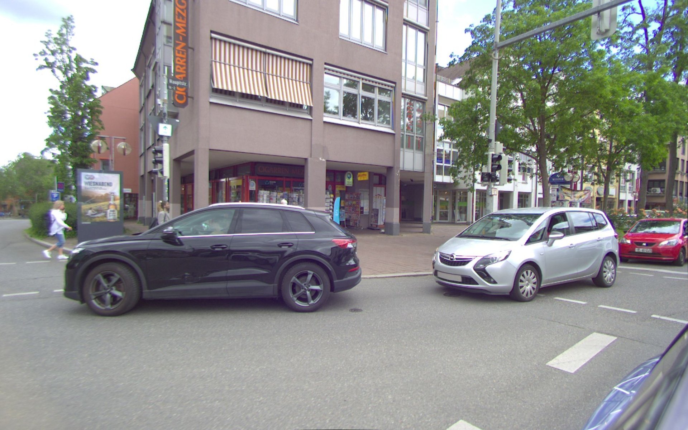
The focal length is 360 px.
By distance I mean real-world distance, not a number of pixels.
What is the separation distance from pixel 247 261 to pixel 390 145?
43.2 feet

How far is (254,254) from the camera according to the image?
5.23 m

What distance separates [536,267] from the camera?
6.25 m

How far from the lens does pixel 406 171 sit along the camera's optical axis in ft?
69.3

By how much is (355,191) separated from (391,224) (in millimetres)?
3373

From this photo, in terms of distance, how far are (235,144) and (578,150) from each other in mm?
14737

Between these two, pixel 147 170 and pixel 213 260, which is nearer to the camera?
pixel 213 260

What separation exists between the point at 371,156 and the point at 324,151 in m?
2.58

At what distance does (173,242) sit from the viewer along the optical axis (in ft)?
16.9

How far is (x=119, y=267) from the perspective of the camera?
4991mm

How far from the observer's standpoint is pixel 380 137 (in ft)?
55.4

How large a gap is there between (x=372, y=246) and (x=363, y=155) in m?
4.88

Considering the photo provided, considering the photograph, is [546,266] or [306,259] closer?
[306,259]

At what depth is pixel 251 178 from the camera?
17.5 meters

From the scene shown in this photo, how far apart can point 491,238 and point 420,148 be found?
13354 millimetres

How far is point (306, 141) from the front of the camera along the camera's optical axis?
48.2 feet

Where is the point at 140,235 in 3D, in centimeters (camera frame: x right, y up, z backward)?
(-288, -35, -515)

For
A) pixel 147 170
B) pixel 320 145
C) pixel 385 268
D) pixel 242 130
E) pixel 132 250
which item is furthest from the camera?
pixel 147 170

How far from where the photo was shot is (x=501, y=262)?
601 cm

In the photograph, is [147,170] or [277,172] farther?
[147,170]

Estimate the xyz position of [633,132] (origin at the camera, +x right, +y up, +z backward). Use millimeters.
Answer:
(11633, 2986, -14064)

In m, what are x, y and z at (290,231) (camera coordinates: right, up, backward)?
(-0.75, -0.31, -5.44)

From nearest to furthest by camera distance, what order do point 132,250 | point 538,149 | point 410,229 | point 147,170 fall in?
point 132,250 < point 538,149 < point 410,229 < point 147,170
